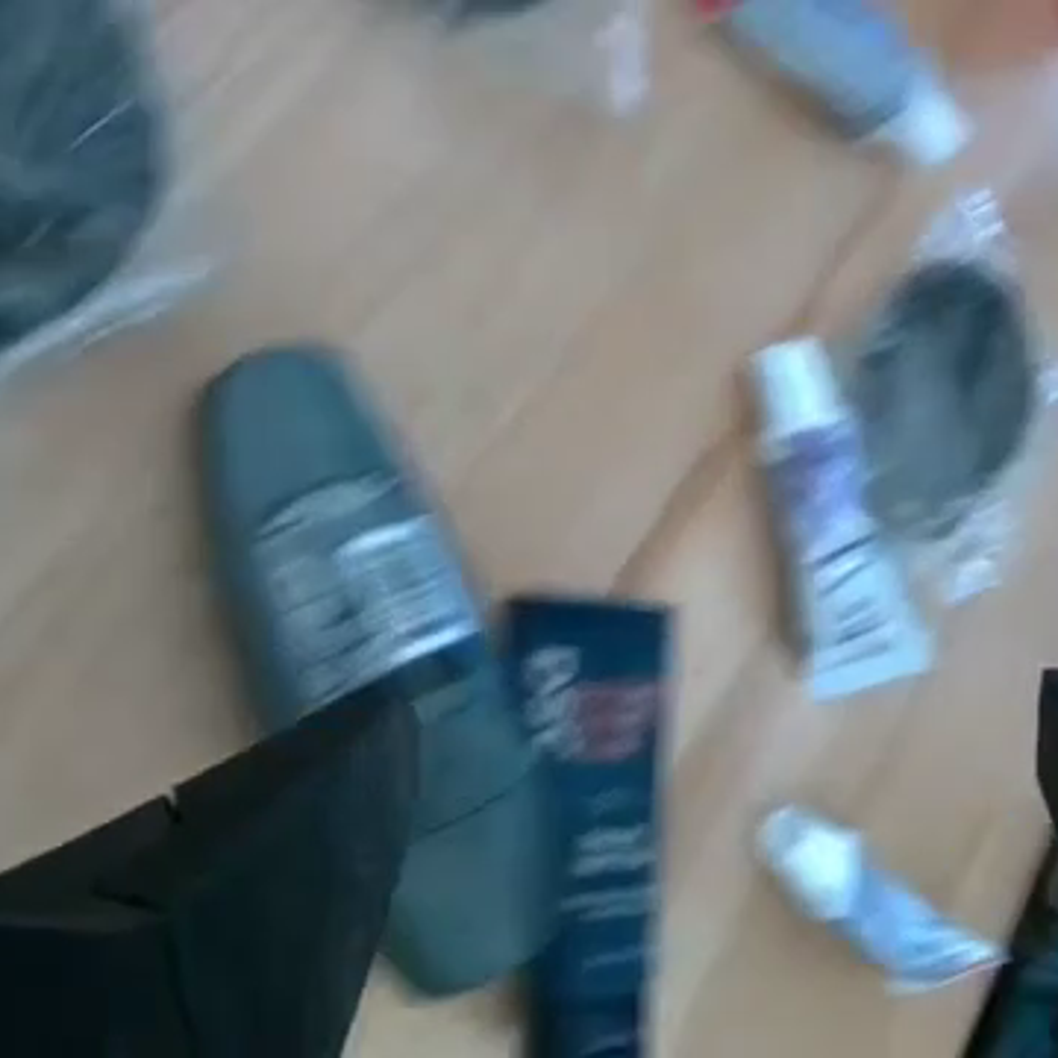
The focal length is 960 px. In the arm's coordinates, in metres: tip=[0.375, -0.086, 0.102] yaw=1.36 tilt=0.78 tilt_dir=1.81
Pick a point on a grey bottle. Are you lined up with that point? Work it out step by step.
Grey bottle: pixel (339, 662)
Spot straight below the gripper: (426, 641)
Gap right in the image ≈ -0.014 m
Gap up in the image ≈ -0.002 m
Image right, in the arm's axes = (cos(yaw), sin(yaw)) = (cos(1.36), sin(1.36)) = (0.209, 0.978)
Image up, in the arm's axes = (-sin(yaw), cos(yaw)) = (-0.978, 0.209)
Move = gap right × image right + gap up × image up = -0.014 × (0.209, 0.978) + (-0.002) × (-0.978, 0.209) = (-0.001, -0.014) m
Goal = tip + move = (0.375, -0.086) + (-0.001, -0.014) = (0.374, -0.100) m
Distance to move = √((-0.001)² + (-0.014)²) = 0.014 m
Lined up (within 0.02 m)? 0.014 < 0.02, so yes
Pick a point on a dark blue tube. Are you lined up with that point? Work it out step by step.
Dark blue tube: pixel (589, 824)
Spot straight below the gripper: (426, 641)
Gap right in the image ≈ 0.047 m
Gap up in the image ≈ -0.045 m
Image right, in the arm's axes = (cos(yaw), sin(yaw)) = (cos(1.36), sin(1.36)) = (0.209, 0.978)
Image up, in the arm's axes = (-sin(yaw), cos(yaw)) = (-0.978, 0.209)
Move = gap right × image right + gap up × image up = 0.047 × (0.209, 0.978) + (-0.045) × (-0.978, 0.209) = (0.054, 0.037) m
Goal = tip + move = (0.375, -0.086) + (0.054, 0.037) = (0.429, -0.049) m
Distance to move = √(0.054² + 0.037²) = 0.065 m
Lined up (within 0.02 m)? 0.065 ≥ 0.02, so no
